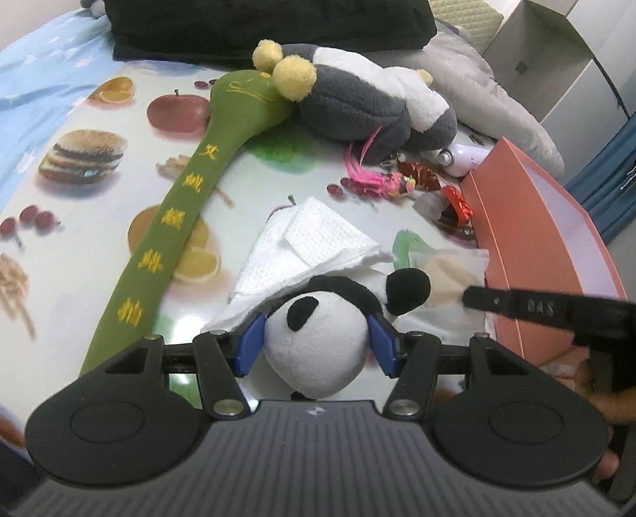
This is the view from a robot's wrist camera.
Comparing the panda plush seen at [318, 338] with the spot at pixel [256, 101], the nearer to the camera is the panda plush seen at [318, 338].
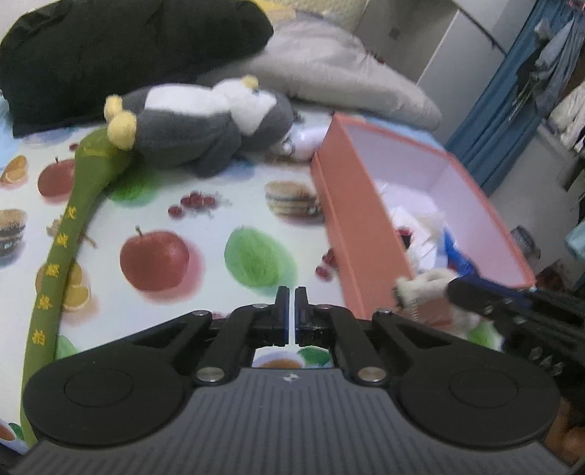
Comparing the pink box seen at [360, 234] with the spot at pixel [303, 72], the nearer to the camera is the pink box seen at [360, 234].
